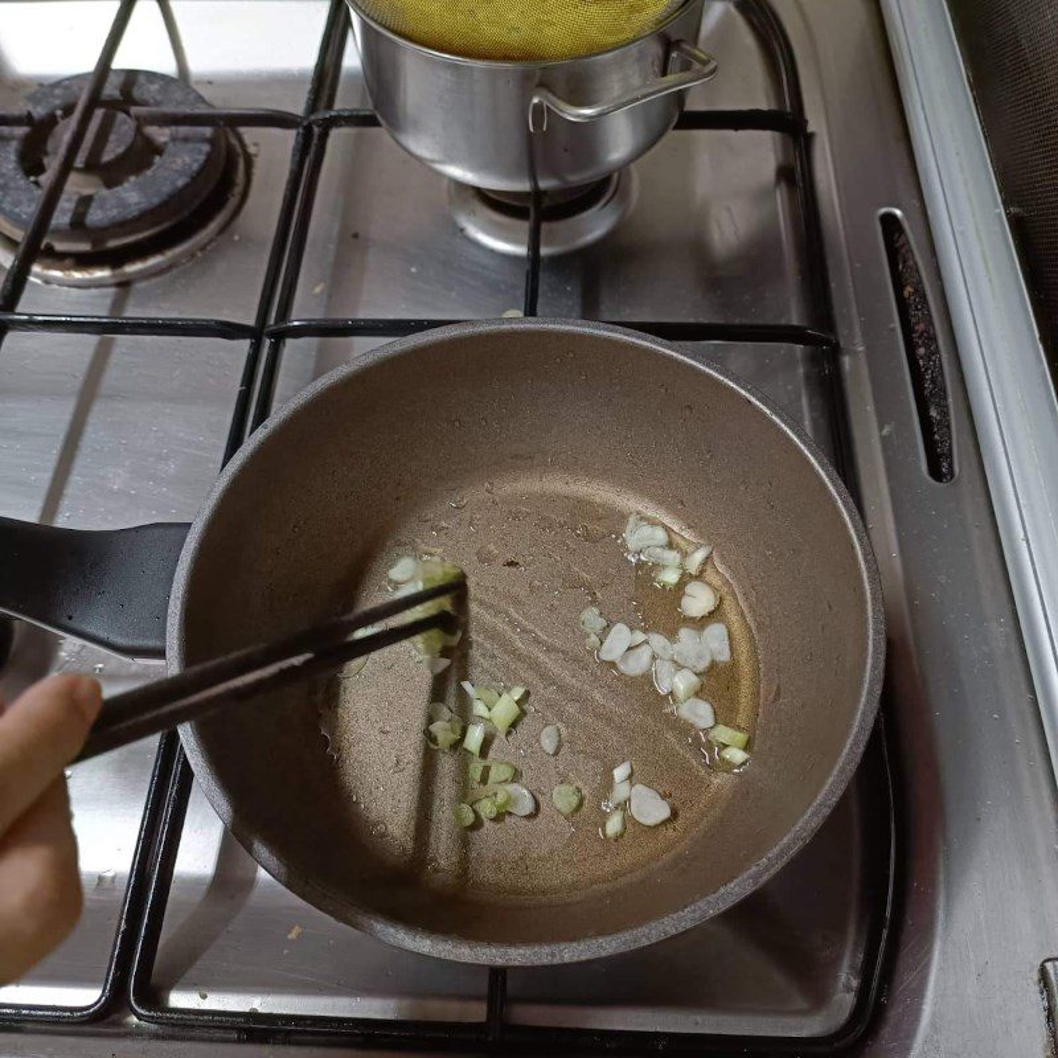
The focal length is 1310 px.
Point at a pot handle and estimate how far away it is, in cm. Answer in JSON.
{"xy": [628, 98], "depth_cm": 45.3}
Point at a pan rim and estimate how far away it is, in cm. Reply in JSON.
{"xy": [583, 943], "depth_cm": 37.3}
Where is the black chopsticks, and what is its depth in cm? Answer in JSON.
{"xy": [262, 668], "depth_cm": 39.6}
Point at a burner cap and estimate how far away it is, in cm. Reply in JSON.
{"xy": [556, 214], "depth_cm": 56.0}
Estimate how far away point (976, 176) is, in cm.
52.3
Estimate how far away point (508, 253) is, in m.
0.56
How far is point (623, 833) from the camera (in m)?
0.46
